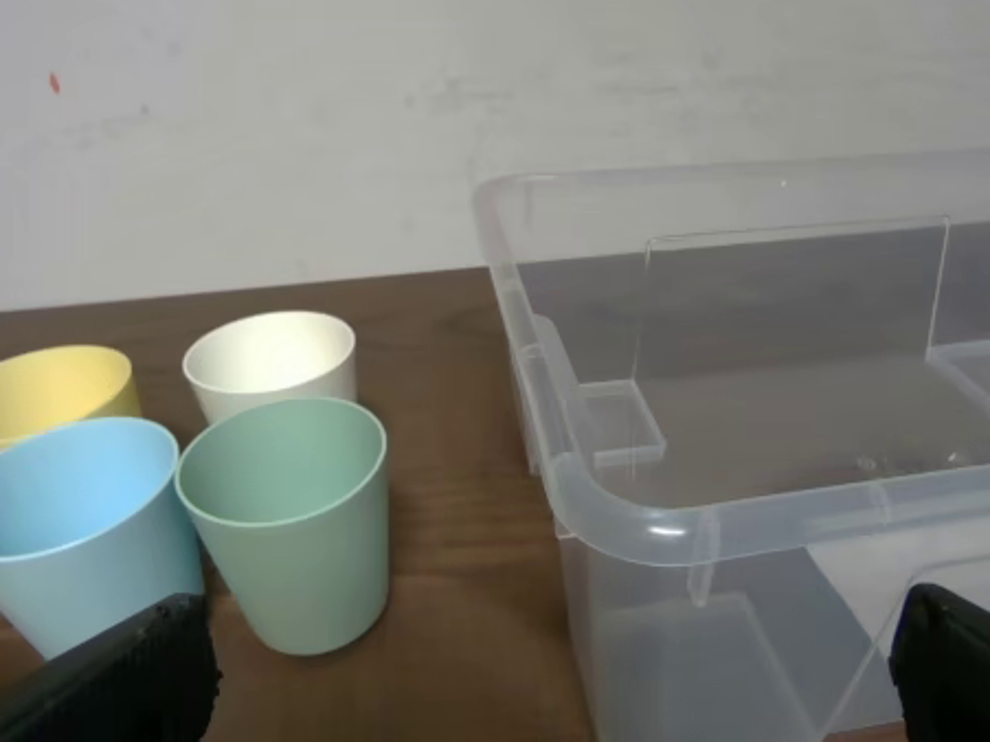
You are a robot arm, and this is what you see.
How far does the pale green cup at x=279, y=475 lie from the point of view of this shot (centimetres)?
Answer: 31 centimeters.
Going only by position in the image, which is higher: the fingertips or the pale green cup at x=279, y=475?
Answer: The pale green cup at x=279, y=475.
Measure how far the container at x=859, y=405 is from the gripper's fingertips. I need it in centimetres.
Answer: 38 centimeters.
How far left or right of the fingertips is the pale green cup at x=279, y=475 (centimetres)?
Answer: Left: 11 centimeters.
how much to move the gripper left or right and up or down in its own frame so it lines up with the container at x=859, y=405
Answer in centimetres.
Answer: Right: 19 centimeters, then down: 13 centimeters.
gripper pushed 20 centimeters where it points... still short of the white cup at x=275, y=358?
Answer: Yes.
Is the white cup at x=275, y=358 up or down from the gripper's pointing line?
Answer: Down.
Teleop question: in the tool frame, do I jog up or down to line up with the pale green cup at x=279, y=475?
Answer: Down.
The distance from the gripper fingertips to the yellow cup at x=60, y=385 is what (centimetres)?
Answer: 33 centimeters.
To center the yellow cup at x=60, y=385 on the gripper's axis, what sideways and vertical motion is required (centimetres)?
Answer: Left: 23 centimeters, then down: 8 centimeters.
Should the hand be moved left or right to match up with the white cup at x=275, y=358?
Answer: Left.
